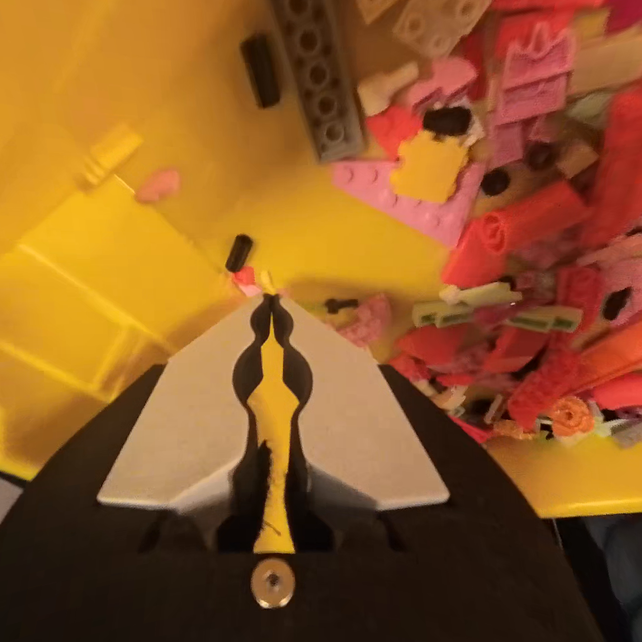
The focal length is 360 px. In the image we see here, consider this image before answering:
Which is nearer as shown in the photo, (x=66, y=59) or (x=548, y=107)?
(x=66, y=59)

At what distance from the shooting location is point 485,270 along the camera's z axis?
0.148 m

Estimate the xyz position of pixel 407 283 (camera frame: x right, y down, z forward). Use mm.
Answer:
(35, -16, 161)

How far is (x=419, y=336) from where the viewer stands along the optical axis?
0.180m

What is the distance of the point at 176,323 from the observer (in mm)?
133

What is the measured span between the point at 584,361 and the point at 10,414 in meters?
0.222

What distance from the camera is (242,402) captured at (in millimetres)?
86

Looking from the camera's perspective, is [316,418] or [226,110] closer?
[316,418]

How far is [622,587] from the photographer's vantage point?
14.15 inches

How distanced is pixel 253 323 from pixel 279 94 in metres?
0.067

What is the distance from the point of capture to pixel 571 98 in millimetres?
109

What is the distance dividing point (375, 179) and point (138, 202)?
0.087 meters

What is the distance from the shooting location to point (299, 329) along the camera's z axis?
11.1 cm

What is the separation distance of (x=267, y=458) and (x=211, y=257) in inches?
3.49

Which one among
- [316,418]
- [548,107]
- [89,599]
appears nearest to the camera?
[89,599]

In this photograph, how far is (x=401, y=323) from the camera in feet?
0.590

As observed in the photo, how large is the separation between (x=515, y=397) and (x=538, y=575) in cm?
16.7

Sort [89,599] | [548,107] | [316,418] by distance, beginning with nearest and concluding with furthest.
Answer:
1. [89,599]
2. [316,418]
3. [548,107]

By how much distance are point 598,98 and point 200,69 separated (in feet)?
0.355

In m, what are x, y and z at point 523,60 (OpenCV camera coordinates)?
(0.049, -0.065, 0.101)

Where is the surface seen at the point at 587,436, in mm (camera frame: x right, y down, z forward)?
(149, 67, 226)

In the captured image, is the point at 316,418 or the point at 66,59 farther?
the point at 316,418

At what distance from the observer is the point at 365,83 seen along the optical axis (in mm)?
105
